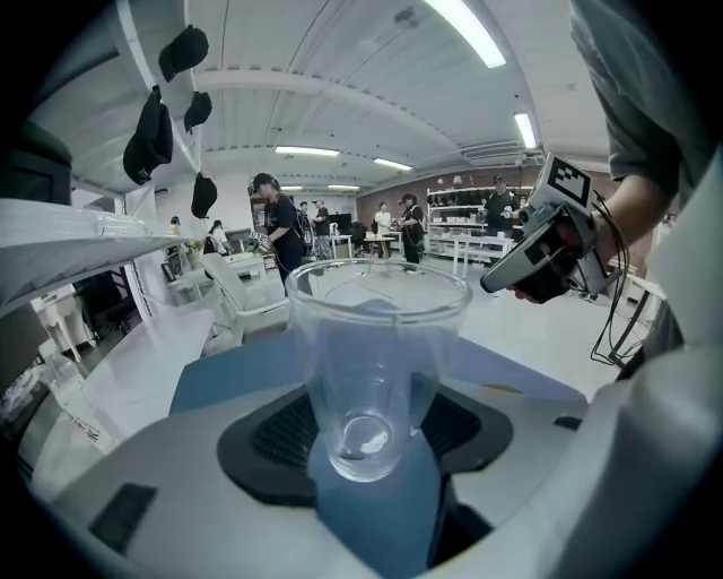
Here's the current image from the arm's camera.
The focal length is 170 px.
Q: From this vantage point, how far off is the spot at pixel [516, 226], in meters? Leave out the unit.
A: 2.66
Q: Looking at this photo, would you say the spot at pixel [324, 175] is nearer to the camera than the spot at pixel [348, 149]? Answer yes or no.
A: No.
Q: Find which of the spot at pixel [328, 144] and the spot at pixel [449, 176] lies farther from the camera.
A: spot at pixel [449, 176]
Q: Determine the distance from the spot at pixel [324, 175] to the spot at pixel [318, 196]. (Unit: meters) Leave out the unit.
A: 0.67
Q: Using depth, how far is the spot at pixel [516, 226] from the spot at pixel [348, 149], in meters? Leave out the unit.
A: 3.98
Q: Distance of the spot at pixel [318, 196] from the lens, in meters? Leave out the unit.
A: 4.50
